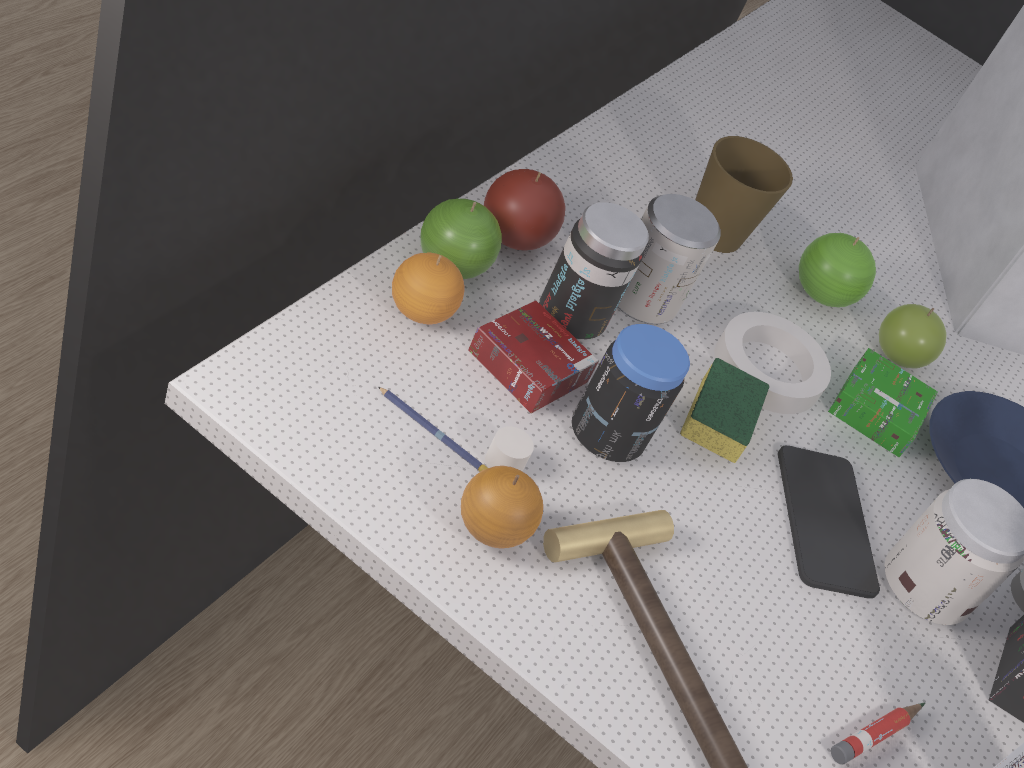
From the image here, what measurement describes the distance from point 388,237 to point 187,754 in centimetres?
69.8

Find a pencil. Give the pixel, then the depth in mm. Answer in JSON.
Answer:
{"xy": [433, 430], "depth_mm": 1126}

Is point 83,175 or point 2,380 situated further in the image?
point 2,380

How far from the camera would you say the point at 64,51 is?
250.3 centimetres

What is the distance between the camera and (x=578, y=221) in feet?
4.002

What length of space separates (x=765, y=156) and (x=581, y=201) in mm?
200

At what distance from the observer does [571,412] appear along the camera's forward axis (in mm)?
1200

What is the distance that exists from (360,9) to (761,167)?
0.493 m

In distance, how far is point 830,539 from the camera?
1.184m

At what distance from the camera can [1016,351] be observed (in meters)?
1.478

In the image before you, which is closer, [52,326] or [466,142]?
[466,142]

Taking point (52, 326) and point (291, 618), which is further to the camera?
point (52, 326)

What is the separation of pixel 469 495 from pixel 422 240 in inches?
11.78

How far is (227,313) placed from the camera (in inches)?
51.17

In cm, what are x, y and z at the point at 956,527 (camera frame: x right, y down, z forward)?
(36.4, 11.7, 110.4)

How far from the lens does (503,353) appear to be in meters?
1.179

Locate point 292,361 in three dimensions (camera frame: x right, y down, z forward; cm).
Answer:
(-18.5, -1.9, 113.6)

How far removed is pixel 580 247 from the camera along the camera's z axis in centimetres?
119.8

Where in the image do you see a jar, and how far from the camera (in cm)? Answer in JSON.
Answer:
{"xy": [957, 552], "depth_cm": 110.5}
